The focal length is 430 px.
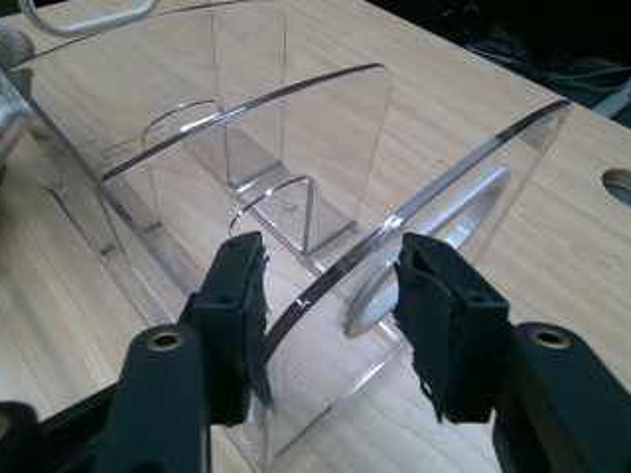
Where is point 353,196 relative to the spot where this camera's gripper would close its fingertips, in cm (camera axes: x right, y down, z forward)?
(2.1, -3.3, 17.3)

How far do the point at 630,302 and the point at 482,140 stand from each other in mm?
166

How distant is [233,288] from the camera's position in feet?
0.252

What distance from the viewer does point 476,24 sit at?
6.057 feet

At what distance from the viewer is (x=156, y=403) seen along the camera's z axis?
2.12 inches

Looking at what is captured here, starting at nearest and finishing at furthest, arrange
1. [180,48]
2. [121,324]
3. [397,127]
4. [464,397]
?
1. [464,397]
2. [121,324]
3. [180,48]
4. [397,127]

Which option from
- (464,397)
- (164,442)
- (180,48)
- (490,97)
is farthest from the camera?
(490,97)

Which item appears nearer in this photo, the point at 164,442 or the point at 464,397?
the point at 164,442

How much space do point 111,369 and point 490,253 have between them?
24.1 cm

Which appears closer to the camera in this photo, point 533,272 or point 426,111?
point 533,272

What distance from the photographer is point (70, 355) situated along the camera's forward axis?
0.217m

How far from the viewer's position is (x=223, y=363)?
7.3 centimetres

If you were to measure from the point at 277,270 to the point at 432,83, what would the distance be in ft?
0.904

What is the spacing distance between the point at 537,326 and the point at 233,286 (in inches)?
2.03

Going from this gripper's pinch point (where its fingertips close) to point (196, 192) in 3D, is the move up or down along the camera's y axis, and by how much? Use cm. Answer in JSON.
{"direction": "up", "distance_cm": 3.6}

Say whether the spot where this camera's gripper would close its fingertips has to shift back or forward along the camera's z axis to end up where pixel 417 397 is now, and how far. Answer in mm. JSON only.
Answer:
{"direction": "forward", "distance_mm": 112}

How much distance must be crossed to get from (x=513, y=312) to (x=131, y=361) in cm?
25.2

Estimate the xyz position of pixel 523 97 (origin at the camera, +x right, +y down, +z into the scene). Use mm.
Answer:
(203, -136, 426)

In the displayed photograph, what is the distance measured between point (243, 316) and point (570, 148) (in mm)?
394

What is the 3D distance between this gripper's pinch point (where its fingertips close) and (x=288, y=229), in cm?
16.8

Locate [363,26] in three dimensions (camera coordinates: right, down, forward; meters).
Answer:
(0.055, -0.240, 0.491)

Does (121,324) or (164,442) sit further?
(121,324)

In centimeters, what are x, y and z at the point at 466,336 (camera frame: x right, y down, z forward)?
(2.5, 1.7, 7.3)

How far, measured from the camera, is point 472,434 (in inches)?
8.49

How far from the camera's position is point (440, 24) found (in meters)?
1.659

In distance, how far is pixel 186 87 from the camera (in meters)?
0.277

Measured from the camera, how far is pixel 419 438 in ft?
0.695
